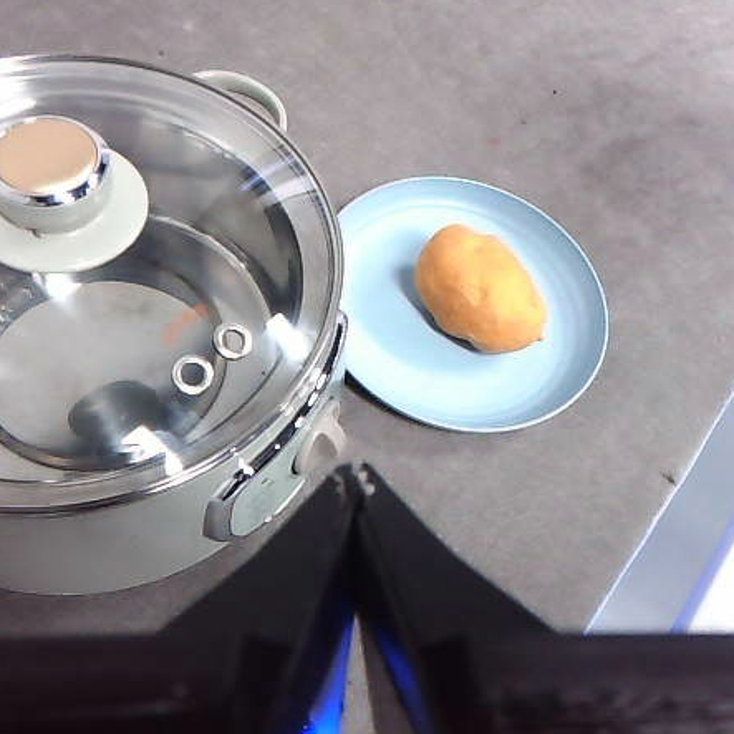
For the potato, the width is 6.6 cm.
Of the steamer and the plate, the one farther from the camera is the plate.
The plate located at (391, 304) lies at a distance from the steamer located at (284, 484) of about 18.4 cm.
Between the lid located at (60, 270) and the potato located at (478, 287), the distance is 25.4 cm.
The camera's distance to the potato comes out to 46.5 cm.
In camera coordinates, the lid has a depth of 30.2 cm.
